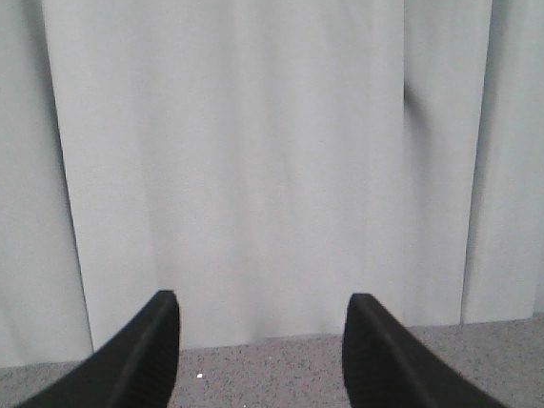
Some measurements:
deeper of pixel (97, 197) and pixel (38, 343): Pixel (38, 343)
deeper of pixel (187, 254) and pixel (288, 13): Pixel (187, 254)
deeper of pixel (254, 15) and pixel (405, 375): Pixel (254, 15)
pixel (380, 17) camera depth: 16.5 inches
